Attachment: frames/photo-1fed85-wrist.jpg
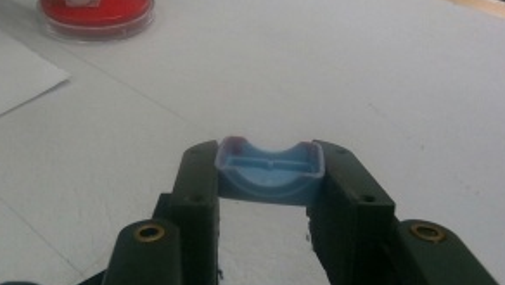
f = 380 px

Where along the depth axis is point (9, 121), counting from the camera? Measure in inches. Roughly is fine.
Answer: 7 in
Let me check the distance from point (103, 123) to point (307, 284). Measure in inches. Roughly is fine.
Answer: 5 in
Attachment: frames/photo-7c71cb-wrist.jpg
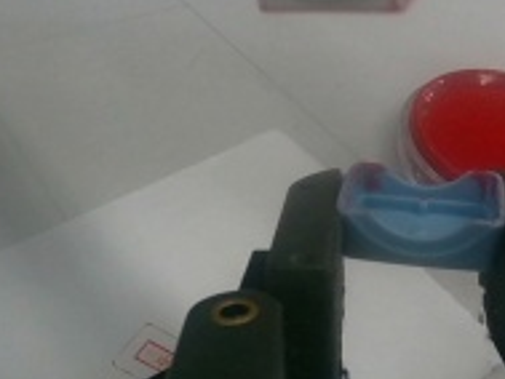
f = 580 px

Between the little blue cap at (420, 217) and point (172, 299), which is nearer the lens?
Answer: the little blue cap at (420, 217)
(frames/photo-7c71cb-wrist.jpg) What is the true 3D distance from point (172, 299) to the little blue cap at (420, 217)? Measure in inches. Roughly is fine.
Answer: 4 in
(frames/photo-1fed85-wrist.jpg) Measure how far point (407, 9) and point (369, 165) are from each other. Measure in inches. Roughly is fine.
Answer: 8 in
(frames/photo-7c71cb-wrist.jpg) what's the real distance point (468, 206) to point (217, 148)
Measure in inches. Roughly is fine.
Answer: 5 in
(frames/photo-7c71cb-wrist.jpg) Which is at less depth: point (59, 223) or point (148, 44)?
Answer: point (59, 223)
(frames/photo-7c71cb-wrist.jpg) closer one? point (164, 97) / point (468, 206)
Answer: point (468, 206)
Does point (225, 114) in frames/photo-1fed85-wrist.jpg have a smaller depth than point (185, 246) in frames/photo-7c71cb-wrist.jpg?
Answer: no
